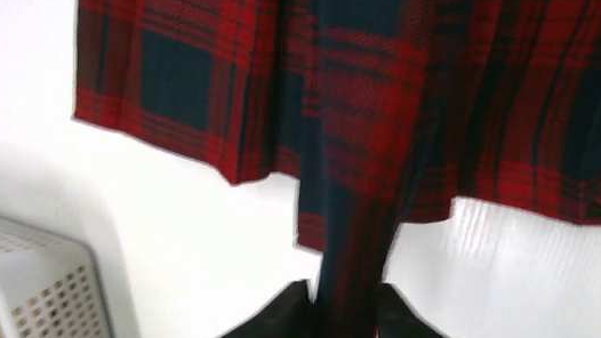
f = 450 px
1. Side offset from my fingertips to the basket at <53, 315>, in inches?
10.1in left
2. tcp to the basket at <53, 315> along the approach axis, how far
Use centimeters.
10.5cm
